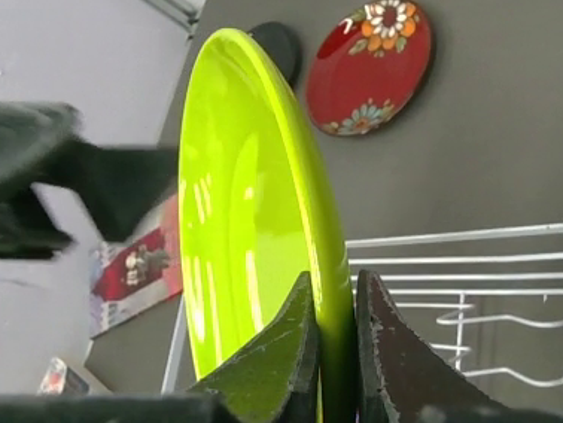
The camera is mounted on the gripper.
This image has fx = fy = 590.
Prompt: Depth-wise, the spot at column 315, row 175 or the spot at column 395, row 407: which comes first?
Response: The spot at column 395, row 407

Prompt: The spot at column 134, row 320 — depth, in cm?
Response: 74.8 centimetres

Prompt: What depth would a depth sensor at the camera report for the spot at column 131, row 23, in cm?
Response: 91.1 centimetres

